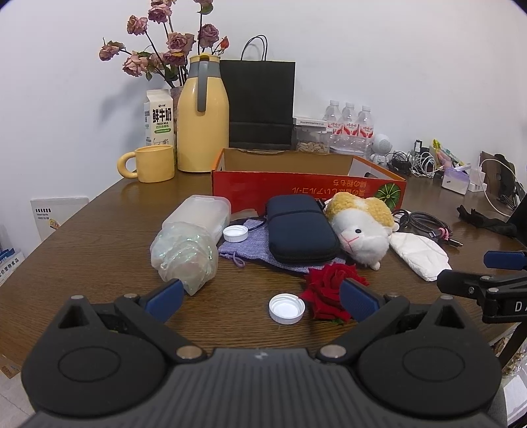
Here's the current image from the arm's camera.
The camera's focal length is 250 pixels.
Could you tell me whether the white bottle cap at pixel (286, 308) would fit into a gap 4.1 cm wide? Yes
